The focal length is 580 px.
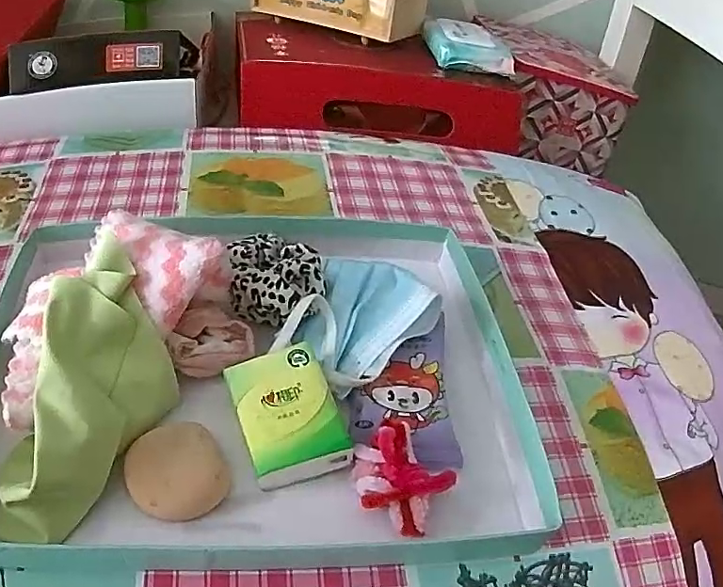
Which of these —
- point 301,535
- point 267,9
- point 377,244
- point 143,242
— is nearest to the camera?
point 301,535

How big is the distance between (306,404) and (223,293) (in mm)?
89

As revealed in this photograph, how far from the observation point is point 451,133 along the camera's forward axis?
2.182 ft

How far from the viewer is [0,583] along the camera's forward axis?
0.201m

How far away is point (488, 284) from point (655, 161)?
0.793 metres

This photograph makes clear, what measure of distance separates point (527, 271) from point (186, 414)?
284 millimetres

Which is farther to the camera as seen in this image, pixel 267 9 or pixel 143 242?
pixel 267 9

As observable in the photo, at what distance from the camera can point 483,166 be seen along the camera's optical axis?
0.561 meters

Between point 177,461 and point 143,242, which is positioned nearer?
point 177,461

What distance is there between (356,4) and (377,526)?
0.612 metres

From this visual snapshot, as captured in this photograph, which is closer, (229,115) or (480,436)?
(480,436)

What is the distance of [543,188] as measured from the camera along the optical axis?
1.798ft

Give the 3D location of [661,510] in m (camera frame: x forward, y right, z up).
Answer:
(0.295, 0.185, -0.113)

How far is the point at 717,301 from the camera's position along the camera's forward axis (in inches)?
48.93

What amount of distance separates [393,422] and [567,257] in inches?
10.54

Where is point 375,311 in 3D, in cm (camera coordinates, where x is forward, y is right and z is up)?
(33.0, 0.8, -1.0)

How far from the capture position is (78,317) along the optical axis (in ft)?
0.825

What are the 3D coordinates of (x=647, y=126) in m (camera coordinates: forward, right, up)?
(0.948, 0.528, 0.335)

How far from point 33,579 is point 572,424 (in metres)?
0.312

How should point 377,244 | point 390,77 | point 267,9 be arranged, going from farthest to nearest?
point 267,9 > point 390,77 > point 377,244

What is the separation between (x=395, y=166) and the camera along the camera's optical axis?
0.521m

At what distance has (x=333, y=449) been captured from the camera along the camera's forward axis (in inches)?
10.18

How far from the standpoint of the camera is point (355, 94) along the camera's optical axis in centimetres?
62.6
